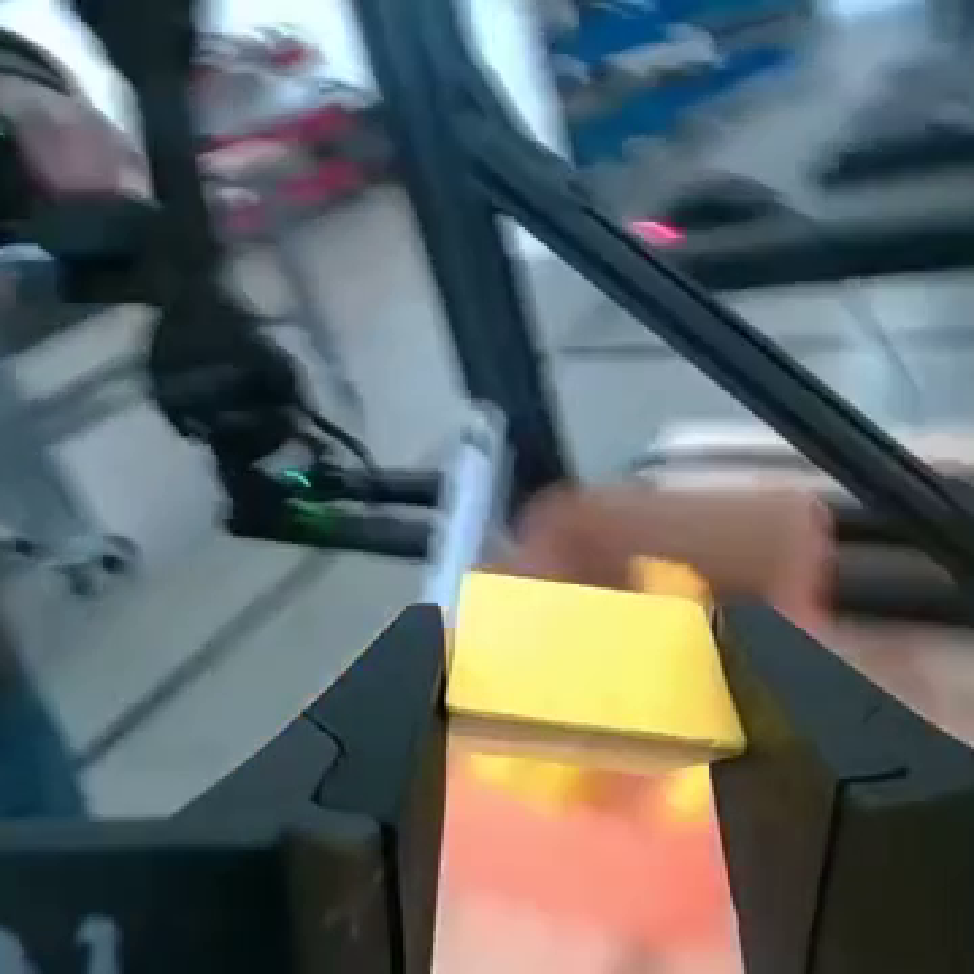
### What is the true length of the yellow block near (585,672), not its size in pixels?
1.1 in.

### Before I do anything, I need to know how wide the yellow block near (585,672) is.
0.8 in.

